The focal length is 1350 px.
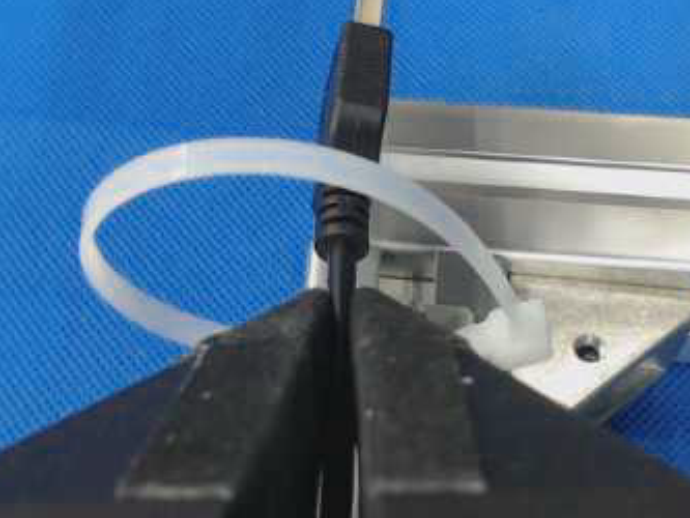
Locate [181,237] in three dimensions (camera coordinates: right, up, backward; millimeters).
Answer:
(-28, 4, -234)

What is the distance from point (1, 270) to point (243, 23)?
7.0 centimetres

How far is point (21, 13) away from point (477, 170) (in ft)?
0.356

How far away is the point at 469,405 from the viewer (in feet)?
0.350

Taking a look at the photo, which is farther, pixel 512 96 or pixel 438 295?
pixel 512 96

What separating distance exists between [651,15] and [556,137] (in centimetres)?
7.2

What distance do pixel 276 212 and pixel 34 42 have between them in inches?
2.48

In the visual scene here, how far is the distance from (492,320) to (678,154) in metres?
0.046

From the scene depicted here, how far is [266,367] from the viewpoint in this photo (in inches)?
4.75

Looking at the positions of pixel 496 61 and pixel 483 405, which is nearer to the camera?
pixel 483 405

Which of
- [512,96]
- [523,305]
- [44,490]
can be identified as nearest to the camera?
[44,490]

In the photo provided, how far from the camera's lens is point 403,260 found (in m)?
0.200

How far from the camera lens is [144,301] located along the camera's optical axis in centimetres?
16.9

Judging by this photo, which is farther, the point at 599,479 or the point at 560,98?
the point at 560,98

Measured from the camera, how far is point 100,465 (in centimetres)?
9.2

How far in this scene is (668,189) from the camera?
0.203 meters

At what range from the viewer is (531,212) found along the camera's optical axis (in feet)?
0.658

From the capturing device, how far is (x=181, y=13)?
0.870 ft

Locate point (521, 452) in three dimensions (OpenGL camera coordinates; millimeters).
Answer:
(12, -14, -94)

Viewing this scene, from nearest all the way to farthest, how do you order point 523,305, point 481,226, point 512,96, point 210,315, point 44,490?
1. point 44,490
2. point 523,305
3. point 481,226
4. point 210,315
5. point 512,96

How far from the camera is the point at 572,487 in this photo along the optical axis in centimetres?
8.7

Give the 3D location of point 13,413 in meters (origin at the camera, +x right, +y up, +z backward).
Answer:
(-0.053, -0.025, -0.215)

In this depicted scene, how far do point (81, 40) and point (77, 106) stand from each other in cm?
1.7
